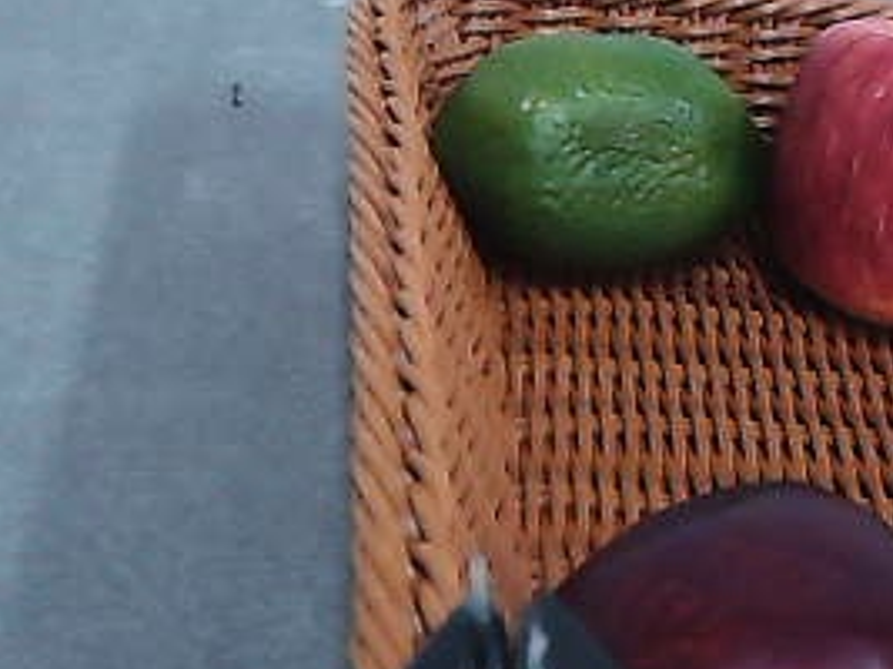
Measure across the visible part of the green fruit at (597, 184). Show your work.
Real span ~ 5.7 cm
Opposite edges: (597, 35), (597, 272)
Apparent span = 272 - 35 = 237 px
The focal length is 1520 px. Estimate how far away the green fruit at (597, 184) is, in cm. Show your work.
Distance from the camera = focal length * real span / apparent span = 1520 * 5.7 / 237 = 36.6 cm
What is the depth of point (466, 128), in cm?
35.2
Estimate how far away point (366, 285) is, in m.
0.27
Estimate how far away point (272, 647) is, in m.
0.28
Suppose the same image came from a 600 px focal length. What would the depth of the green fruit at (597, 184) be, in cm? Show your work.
Distance from the camera = focal length * real span / apparent span = 600 * 5.7 / 237 = 14.4 cm
